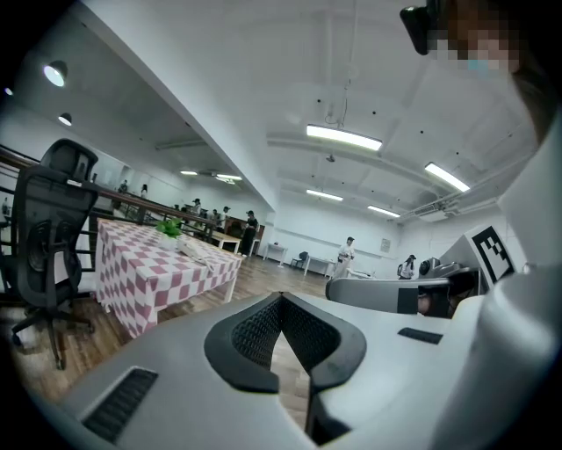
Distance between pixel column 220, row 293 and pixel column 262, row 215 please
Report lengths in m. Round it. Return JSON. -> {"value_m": 4.3}
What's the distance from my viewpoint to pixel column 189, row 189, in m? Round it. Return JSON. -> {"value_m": 6.2}
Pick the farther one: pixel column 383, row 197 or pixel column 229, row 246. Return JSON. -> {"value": "pixel column 383, row 197"}
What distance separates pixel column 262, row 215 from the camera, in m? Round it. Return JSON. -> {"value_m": 5.7}
